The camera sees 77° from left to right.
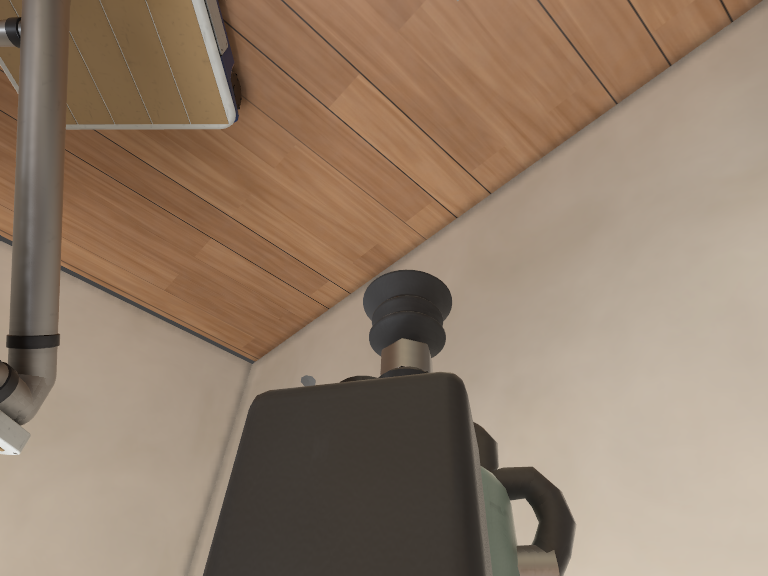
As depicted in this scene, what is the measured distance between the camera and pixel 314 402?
0.067 metres

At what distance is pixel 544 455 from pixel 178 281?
4.806 feet

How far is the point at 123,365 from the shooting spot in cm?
181.4

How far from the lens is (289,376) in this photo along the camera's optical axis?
6.014 ft

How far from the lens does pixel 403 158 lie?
4.440 ft

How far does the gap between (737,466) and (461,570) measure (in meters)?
0.772

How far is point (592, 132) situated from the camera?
121.1cm

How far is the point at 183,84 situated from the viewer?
1.092 m

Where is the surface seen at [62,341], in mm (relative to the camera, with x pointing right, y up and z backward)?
(-1138, -189, -1709)

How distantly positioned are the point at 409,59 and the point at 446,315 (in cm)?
115.8

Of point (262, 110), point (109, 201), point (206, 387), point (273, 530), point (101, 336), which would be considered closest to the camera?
point (273, 530)

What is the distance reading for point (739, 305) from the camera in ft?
2.413

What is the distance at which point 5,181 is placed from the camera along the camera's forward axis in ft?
4.992

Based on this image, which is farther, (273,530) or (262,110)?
(262,110)

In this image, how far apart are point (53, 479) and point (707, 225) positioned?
186.9 cm

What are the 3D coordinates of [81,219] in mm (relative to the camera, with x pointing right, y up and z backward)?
(-1014, 230, -1618)

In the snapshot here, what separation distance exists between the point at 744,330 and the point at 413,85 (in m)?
0.875

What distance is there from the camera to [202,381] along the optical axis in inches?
78.78

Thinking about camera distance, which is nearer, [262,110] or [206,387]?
[262,110]

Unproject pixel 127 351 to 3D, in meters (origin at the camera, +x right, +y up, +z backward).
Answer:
(-0.982, -0.243, -1.848)

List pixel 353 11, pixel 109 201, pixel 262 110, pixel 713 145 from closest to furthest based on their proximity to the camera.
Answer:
1. pixel 713 145
2. pixel 353 11
3. pixel 262 110
4. pixel 109 201

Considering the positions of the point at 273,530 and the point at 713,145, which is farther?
the point at 713,145

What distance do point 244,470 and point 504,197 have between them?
4.505 feet
